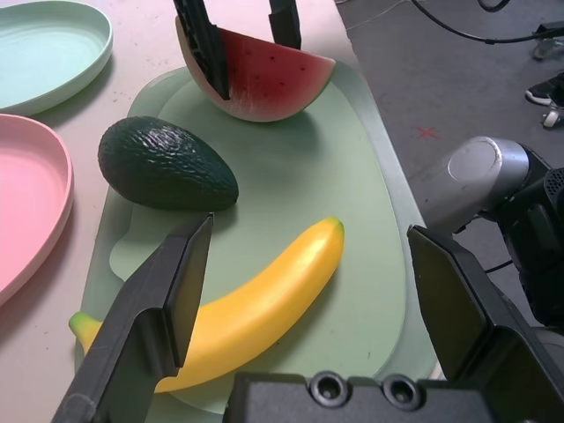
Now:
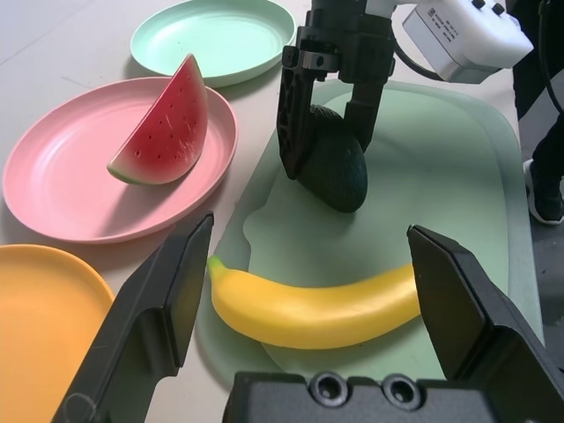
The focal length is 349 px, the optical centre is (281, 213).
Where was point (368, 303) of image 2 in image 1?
[268, 298]
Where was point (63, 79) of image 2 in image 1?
out of view
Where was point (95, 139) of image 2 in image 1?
out of view
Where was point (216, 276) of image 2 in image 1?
[85, 334]
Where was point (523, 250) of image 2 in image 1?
[400, 188]
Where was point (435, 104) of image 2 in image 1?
hidden
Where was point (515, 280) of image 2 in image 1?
[402, 219]
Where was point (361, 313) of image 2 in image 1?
[263, 311]
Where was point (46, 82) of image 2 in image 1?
out of view
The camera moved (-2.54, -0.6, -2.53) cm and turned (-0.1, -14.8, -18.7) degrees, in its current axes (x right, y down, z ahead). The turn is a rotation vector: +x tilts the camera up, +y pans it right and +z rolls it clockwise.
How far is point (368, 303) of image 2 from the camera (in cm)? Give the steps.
Same point in image 1: (268, 298)
Lens distortion: small
Corrected for the turn = (268, 298) rotated by (0.1, 14.8, 18.7) degrees = (330, 305)
Parallax in x = 330 − 368 = -38 px
Pixels from centre = 330 − 281 = 49 px
Depth = (focal length × move right − pixels from centre × move ahead) ÷ parallax = (349 × (-2.54) − 49 × (-2.53)) ÷ (-38) = (-886.46 − (-123.97)) ÷ (-38) = -762.49 ÷ (-38) = 20.1 cm
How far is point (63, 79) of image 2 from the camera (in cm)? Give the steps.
Same point in image 1: out of view, so can't triangulate
Depth by eye ≈ 39.8 cm
